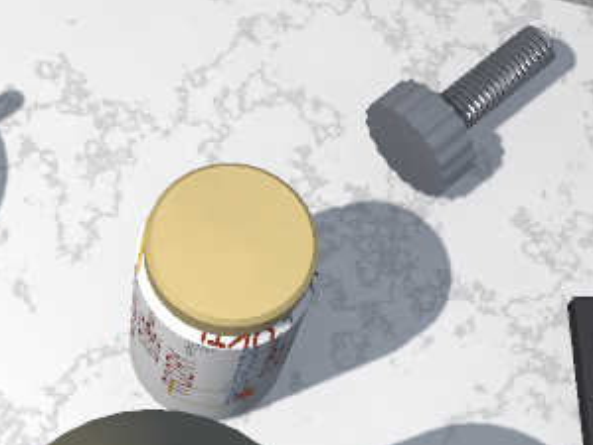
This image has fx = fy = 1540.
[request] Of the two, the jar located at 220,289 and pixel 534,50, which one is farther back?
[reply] pixel 534,50
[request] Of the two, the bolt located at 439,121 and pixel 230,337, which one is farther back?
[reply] bolt located at 439,121
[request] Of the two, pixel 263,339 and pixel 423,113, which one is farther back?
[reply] pixel 423,113
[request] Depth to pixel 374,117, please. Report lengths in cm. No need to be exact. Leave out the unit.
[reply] 66
